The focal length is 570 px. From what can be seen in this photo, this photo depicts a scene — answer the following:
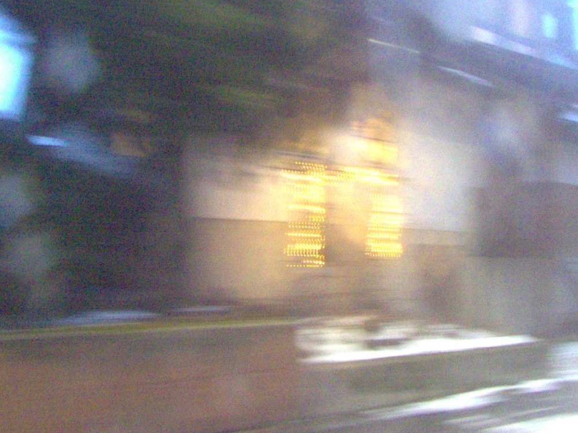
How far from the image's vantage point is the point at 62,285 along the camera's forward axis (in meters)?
5.42

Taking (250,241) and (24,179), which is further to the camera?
(250,241)

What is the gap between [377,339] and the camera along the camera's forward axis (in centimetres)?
581

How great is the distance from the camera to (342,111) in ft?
16.4

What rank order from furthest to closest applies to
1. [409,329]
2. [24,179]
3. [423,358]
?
[409,329] → [423,358] → [24,179]

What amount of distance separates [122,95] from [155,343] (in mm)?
1720

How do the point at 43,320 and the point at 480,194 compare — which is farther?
the point at 480,194

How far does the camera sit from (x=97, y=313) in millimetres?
4530

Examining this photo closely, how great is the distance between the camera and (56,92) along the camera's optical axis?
4599 mm

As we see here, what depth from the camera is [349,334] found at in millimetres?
5737

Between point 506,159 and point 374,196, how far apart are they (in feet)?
12.9

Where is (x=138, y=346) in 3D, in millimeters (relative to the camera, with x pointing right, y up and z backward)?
(-1096, -913, -4134)

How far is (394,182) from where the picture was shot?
901 centimetres

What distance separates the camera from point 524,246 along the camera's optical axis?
358 inches

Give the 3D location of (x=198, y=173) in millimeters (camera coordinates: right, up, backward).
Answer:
(-1073, 494, -6953)

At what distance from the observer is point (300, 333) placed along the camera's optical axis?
493 centimetres

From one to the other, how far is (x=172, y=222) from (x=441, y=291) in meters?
5.61

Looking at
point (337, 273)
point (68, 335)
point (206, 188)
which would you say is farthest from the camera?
point (337, 273)

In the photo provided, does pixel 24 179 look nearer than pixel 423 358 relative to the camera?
Yes

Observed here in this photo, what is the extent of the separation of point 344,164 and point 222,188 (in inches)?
79.2

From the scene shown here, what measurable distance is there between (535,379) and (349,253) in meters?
2.92

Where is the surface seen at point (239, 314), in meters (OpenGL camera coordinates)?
(-0.42, -0.79, -4.75)

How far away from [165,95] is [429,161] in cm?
614
